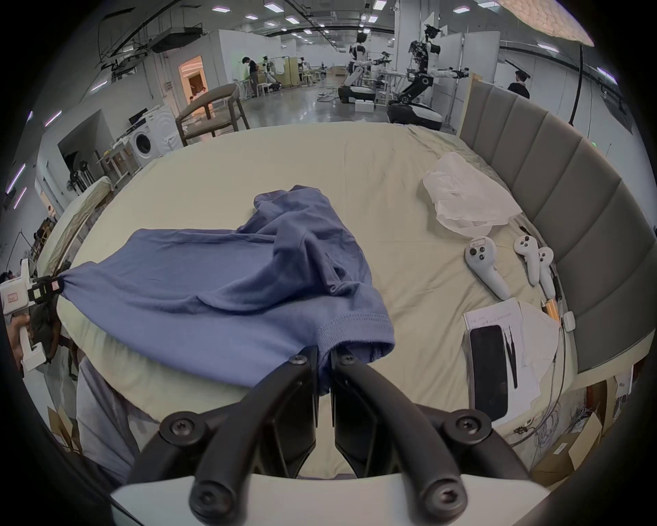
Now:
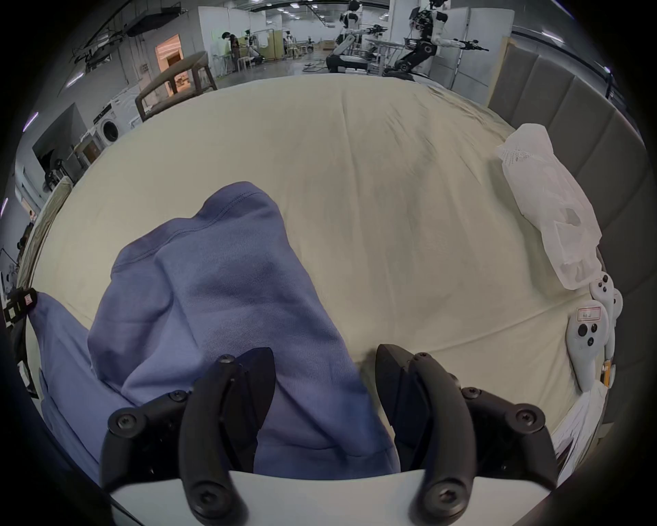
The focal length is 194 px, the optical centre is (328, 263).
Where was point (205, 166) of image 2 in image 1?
[280, 184]
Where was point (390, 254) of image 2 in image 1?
[354, 216]
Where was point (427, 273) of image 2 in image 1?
[367, 221]
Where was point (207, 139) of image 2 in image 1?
[274, 170]
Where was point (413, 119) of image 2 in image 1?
[382, 161]
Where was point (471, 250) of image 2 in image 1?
[389, 216]
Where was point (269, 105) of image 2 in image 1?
[304, 153]
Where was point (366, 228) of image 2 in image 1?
[347, 209]
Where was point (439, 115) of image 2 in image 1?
[402, 155]
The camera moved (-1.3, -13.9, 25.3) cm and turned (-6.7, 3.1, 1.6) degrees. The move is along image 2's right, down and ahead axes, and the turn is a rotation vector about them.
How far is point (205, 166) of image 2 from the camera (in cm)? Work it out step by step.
In image 1: (280, 184)
Lens distortion: too large to triangulate
Depth by eye ≈ 17.8 cm
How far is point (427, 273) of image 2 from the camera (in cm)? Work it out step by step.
In image 1: (367, 221)
Lens distortion: too large to triangulate
Depth by eye ≈ 12.4 cm
